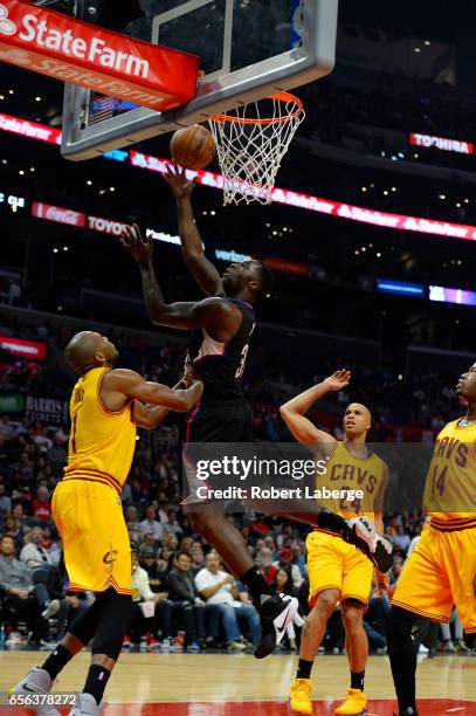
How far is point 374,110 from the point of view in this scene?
118 feet

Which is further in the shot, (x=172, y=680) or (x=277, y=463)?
(x=277, y=463)

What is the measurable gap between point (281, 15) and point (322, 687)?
5.63 m

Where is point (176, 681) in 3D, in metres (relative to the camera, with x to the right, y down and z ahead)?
(-0.52, 2.73, 8.38)

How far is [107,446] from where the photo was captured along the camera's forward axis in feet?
18.3

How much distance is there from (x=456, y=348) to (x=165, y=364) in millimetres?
15698

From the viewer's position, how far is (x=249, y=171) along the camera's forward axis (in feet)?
26.2

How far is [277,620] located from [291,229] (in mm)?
28944

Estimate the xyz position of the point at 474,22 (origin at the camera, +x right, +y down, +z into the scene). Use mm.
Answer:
(9781, -13873, 41000)

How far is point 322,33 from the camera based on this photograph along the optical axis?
5.16m

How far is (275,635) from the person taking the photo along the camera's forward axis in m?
5.37

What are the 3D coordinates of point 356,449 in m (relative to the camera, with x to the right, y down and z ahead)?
(0.85, 0.66, 7.09)

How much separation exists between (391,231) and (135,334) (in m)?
9.86

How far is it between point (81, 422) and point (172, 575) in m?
7.02

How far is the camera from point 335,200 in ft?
107

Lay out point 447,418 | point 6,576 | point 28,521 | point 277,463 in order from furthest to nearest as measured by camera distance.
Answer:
point 447,418, point 277,463, point 28,521, point 6,576

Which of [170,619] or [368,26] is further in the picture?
[368,26]

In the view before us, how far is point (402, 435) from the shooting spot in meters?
28.0

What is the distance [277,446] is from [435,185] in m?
16.3

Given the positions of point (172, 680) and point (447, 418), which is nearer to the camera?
point (172, 680)

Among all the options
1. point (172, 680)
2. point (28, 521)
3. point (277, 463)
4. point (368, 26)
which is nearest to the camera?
point (172, 680)

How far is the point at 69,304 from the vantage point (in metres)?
29.4

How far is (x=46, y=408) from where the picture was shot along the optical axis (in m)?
21.5
